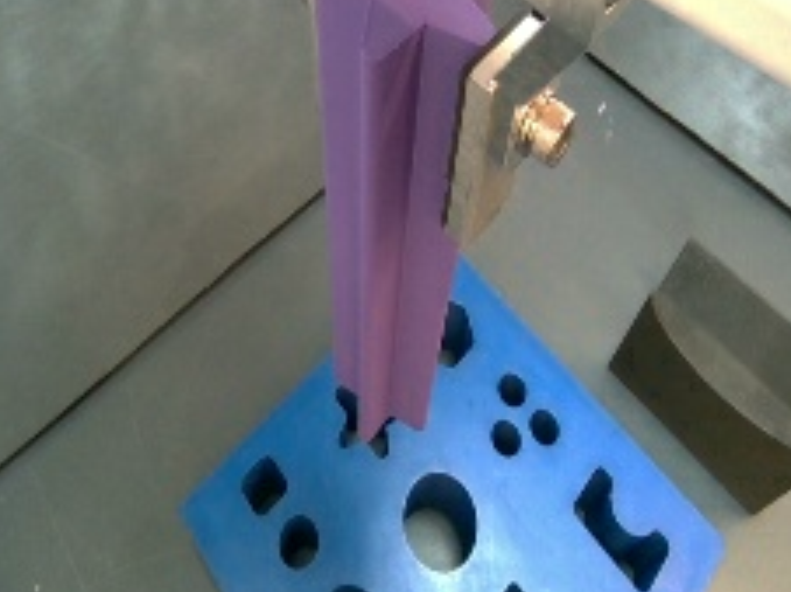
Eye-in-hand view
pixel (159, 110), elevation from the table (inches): 3.5
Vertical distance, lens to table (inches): 14.8
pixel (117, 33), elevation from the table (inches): 5.0
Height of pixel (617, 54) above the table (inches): 0.0
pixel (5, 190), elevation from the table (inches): 3.7
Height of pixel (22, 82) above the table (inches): 5.0
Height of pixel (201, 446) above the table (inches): 0.0
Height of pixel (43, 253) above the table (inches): 2.6
